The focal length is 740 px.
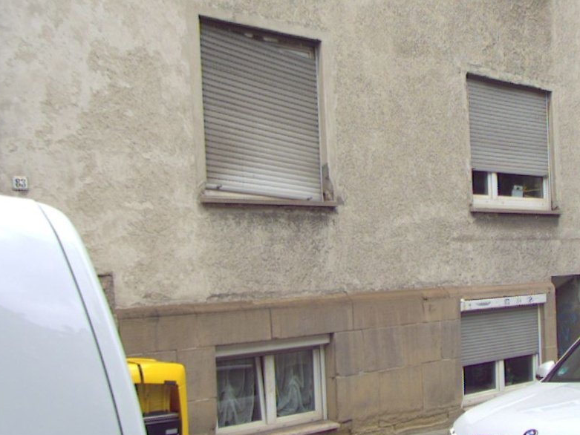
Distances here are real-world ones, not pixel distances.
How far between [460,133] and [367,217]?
1.91m

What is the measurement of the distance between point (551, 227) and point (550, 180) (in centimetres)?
73

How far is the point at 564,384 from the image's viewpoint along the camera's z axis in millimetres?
4493

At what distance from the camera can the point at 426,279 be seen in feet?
28.5

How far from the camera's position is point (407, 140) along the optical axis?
8679mm

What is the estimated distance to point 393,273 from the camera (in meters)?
8.40

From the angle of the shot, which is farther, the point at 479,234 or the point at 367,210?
the point at 479,234

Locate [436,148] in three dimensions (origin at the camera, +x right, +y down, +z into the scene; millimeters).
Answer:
(1812, -791, 8943)

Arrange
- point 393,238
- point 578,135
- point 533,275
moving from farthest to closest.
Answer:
point 578,135 > point 533,275 > point 393,238

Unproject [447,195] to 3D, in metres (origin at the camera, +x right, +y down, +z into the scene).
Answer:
(1.97, -0.25, 9.01)

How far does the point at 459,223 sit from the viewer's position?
29.9 feet

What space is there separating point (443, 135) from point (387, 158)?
3.30 feet

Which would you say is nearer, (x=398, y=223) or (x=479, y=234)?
(x=398, y=223)

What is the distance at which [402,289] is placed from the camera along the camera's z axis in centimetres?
837

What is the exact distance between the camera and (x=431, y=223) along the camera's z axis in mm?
8788

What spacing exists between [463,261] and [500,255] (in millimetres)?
747

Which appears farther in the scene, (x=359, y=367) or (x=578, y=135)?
(x=578, y=135)

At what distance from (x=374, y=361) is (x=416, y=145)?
8.25ft

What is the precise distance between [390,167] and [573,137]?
3.78 m

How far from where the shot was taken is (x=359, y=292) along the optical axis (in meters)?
8.00

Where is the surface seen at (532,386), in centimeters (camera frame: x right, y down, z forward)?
(164, 108, 474)

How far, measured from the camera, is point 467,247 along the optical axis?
9.15 metres

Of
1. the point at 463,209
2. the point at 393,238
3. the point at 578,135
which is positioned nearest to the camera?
the point at 393,238
